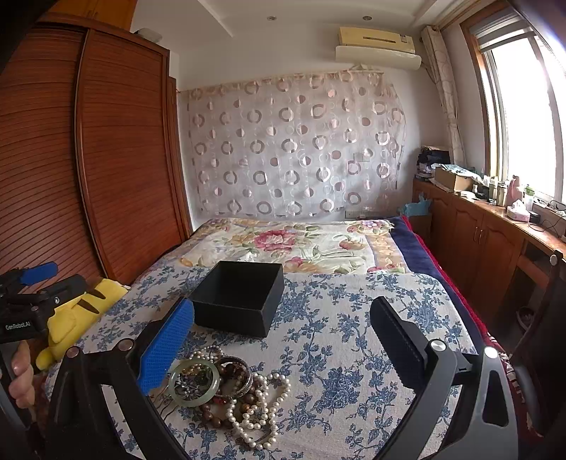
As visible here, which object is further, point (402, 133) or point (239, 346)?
point (402, 133)

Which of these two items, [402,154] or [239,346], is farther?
[402,154]

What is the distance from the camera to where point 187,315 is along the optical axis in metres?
0.099

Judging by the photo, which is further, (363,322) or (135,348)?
(363,322)

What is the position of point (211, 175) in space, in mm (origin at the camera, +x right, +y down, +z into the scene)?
(-771, -687, 2210)

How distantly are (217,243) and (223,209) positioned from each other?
1.147 metres

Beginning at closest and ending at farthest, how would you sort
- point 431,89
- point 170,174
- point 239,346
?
point 239,346 < point 170,174 < point 431,89

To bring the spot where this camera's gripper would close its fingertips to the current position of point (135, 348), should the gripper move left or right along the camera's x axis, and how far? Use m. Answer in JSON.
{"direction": "left", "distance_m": 0.057}

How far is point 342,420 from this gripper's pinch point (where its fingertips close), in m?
0.176

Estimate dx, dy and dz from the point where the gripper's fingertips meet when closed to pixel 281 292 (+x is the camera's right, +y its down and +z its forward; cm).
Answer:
(-0.3, 5.7, 24.4)

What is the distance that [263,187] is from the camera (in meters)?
2.197

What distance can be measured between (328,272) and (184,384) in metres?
0.799

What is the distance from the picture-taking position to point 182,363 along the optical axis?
235mm

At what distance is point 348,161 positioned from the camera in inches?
77.74

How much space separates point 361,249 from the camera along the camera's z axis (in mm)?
1110

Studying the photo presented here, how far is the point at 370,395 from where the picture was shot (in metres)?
0.189

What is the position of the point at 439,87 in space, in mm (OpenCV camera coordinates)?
(1491, -1435, 1263)

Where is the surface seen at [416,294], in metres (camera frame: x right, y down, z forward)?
(0.248, 0.103, 0.337)

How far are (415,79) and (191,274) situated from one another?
8.459ft

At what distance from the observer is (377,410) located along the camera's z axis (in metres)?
0.168

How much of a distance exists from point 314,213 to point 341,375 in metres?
2.071

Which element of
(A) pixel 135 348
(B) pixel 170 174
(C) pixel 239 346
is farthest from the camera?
(B) pixel 170 174

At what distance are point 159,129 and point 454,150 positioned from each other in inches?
93.74

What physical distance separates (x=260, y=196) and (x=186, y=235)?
968 mm

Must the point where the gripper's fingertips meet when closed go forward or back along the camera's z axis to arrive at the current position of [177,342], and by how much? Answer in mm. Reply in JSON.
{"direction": "back", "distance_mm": 44}

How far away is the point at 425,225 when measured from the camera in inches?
63.26

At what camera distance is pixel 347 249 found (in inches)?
44.46
